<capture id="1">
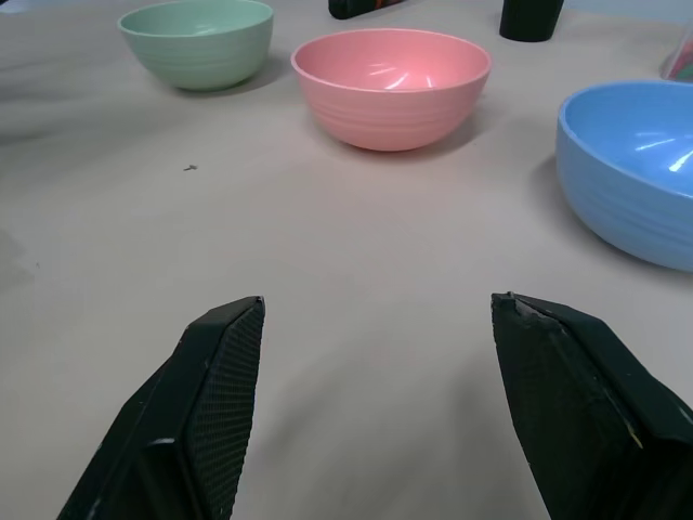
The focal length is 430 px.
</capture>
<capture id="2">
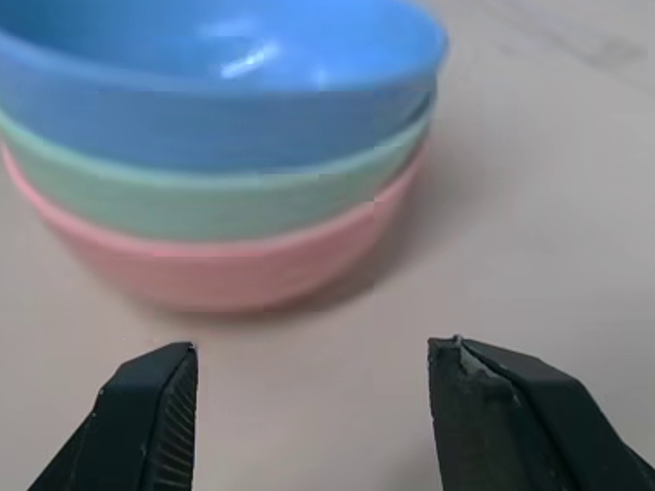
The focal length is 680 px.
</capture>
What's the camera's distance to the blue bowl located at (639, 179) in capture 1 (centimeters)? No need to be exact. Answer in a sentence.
The blue bowl located at (639, 179) in capture 1 is at a depth of 17 cm.

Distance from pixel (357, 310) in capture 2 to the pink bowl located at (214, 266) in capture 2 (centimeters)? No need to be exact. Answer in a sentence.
Measured in 3D, the distance from the pink bowl located at (214, 266) in capture 2 to pixel (357, 310) in capture 2 is 6 cm.

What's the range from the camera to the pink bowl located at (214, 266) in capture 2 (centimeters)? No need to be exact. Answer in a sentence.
The camera's distance to the pink bowl located at (214, 266) in capture 2 comes out to 18 cm.

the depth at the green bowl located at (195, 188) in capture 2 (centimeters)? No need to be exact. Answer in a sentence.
The z-distance from the camera to the green bowl located at (195, 188) in capture 2 is 16 cm.

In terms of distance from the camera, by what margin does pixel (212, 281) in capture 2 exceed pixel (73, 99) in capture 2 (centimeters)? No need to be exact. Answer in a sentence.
From the viewpoint, pixel (212, 281) in capture 2 is farther than pixel (73, 99) in capture 2 by approximately 3 cm.

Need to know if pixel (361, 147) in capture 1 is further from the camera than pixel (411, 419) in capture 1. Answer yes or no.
yes

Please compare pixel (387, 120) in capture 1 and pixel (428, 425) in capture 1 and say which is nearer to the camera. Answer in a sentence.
Looking at pixel (387, 120) in capture 1 and pixel (428, 425) in capture 1, the camera sits closer to pixel (428, 425) in capture 1.

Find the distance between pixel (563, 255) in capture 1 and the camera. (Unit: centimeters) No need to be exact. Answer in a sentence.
Along the camera's viewing axis, pixel (563, 255) in capture 1 is 21 cm out.

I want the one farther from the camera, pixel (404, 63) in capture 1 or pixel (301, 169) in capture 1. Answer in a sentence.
Between pixel (301, 169) in capture 1 and pixel (404, 63) in capture 1, the one that lies farther from the camera is pixel (404, 63) in capture 1.

